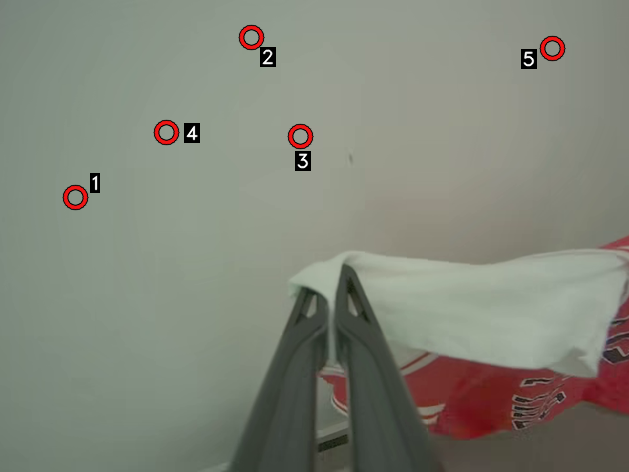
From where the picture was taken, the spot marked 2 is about 31.3 centimetres away.
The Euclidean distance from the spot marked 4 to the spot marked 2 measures 12.6 centimetres.
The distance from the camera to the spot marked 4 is 33.4 centimetres.
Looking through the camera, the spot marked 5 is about 36.3 centimetres away.
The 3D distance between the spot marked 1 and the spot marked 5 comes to 56.5 centimetres.
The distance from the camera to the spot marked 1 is 34.3 centimetres.
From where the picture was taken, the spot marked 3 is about 35.8 centimetres away.
